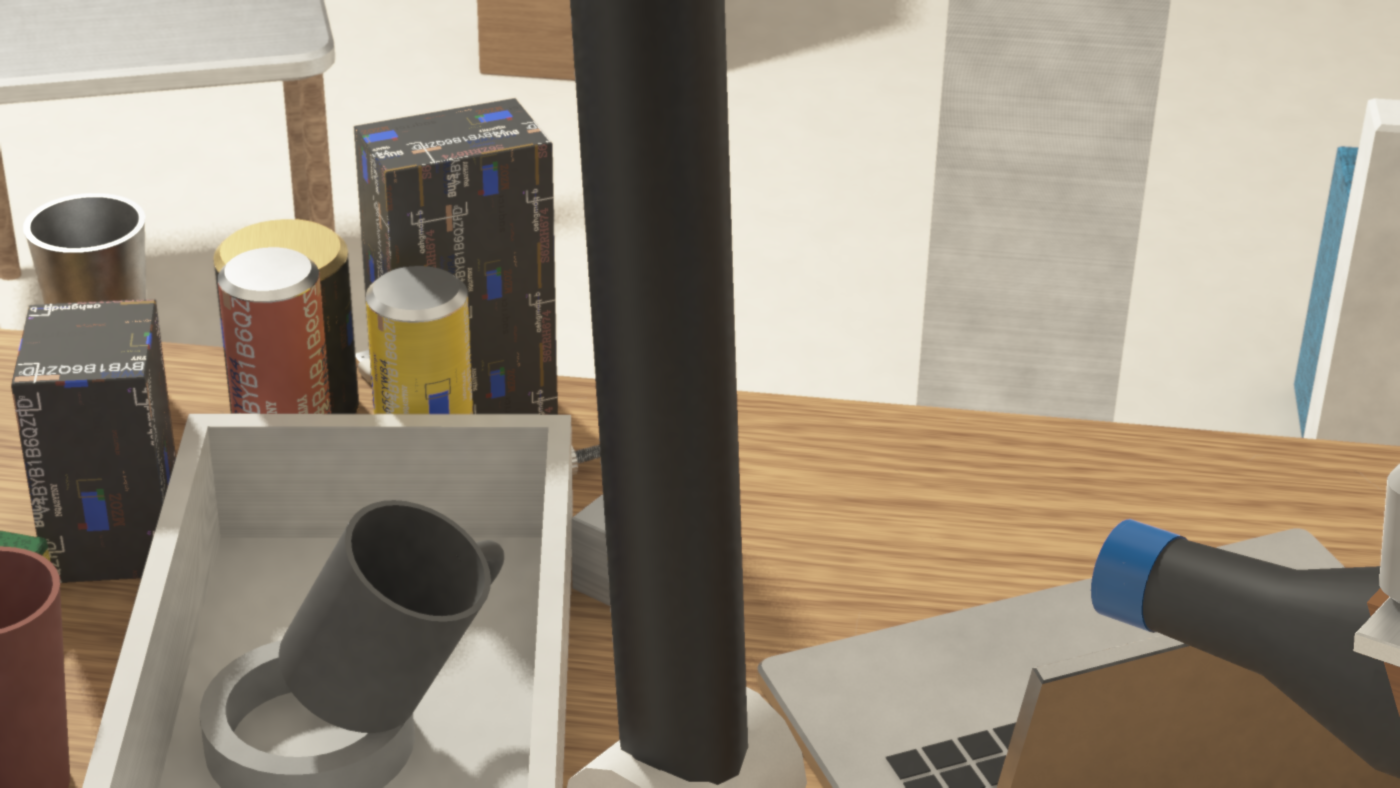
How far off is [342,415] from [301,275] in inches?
3.03

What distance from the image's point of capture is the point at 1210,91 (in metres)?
3.562

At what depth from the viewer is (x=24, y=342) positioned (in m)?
1.204

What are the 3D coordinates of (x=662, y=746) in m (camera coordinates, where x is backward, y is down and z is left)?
(-0.861, 0.128, 0.014)

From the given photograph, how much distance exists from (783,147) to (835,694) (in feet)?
7.488

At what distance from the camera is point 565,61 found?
3535 mm

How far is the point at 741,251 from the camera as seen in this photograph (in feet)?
10.288

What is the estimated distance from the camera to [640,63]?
723mm

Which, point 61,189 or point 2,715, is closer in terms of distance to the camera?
point 2,715

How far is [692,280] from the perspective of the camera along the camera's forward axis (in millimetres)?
765

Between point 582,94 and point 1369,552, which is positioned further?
point 1369,552

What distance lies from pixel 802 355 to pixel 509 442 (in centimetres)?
169.7

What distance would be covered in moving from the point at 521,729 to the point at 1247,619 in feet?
1.793

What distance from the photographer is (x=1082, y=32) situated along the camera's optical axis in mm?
2122

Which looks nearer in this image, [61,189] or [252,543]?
[252,543]

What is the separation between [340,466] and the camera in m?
1.249

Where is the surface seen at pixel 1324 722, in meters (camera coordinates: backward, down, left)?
(-0.654, 0.091, -0.172)
